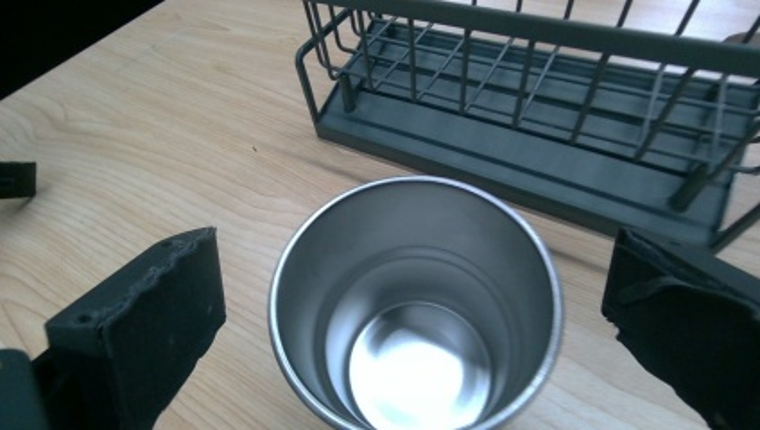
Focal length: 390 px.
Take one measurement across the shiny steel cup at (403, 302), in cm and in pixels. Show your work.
True size ≈ 7.6 cm
Endpoints: (269, 302), (561, 302)
Size in pixels = 561 - 269 = 292 px
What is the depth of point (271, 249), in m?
0.220
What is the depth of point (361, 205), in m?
0.131
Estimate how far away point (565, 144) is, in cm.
20.9
